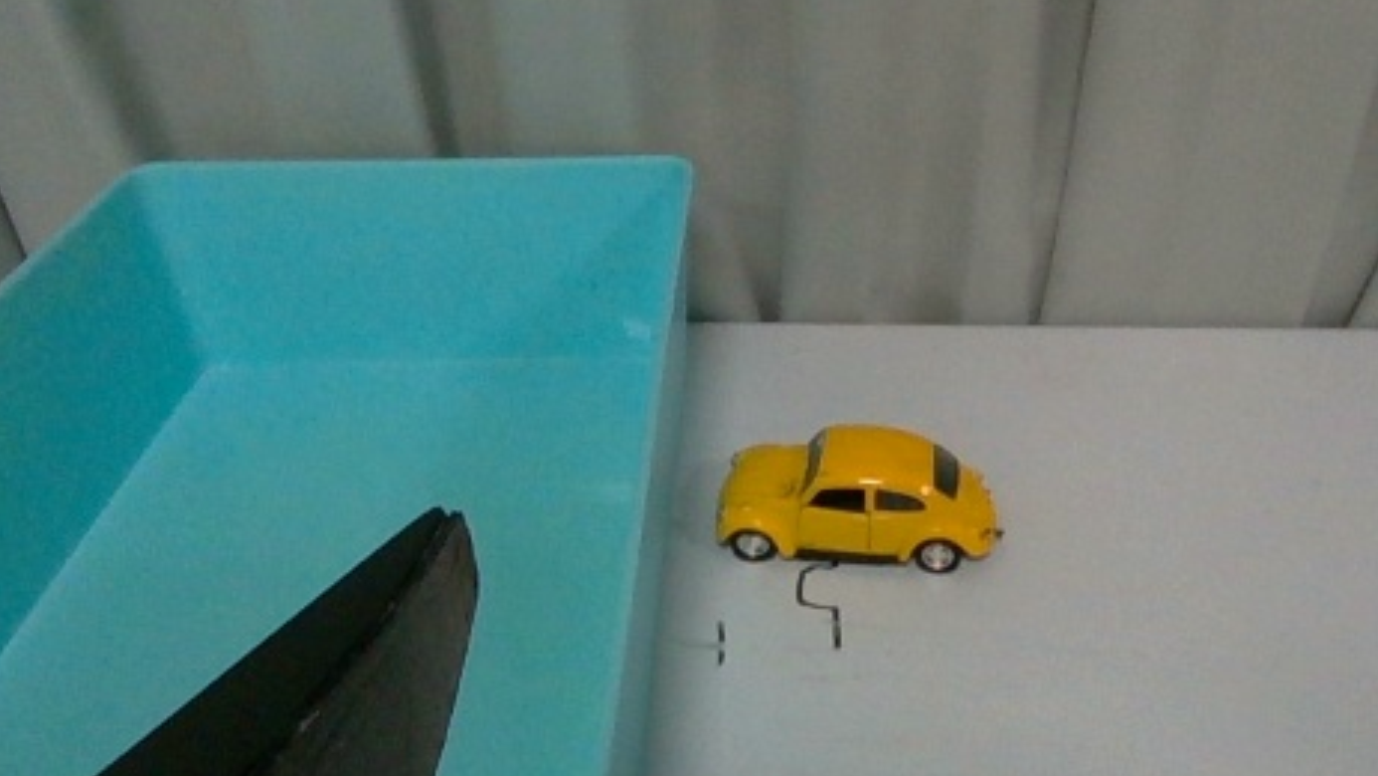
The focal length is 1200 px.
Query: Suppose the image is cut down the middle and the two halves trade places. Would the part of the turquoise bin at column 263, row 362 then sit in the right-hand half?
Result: yes
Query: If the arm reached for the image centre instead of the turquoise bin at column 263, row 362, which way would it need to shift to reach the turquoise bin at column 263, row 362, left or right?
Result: left
